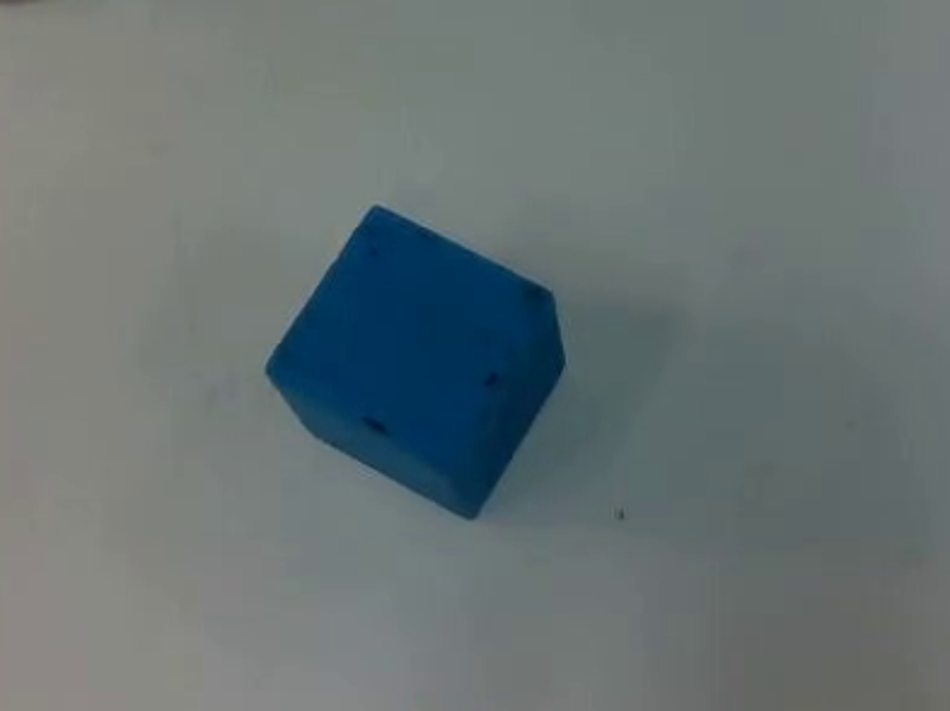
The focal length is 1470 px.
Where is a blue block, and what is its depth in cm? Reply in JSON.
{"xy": [419, 395], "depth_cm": 33.0}
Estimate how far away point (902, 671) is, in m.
0.35
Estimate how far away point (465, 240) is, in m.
0.40
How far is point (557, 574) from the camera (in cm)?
36.5
